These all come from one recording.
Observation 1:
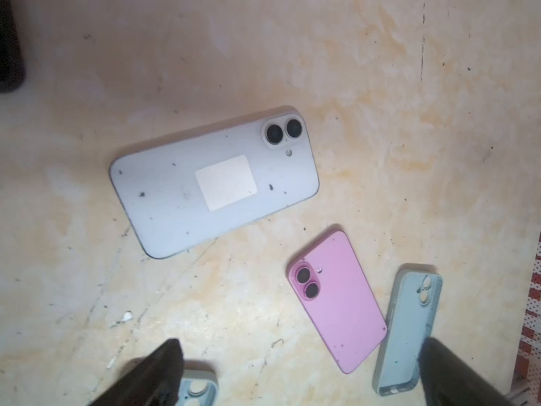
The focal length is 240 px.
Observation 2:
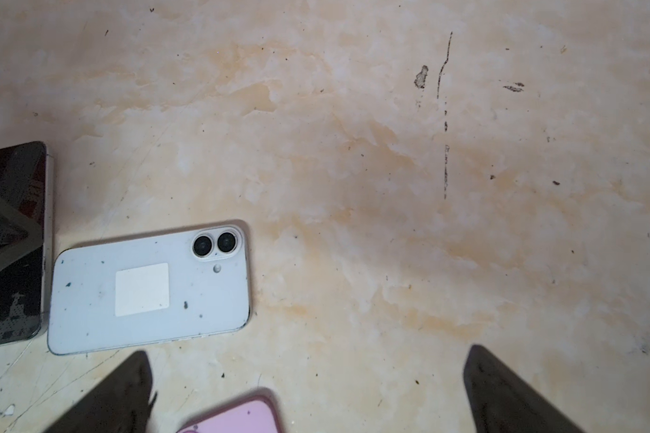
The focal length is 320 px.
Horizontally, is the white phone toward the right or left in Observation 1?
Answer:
left
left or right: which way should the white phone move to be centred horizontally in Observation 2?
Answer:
right
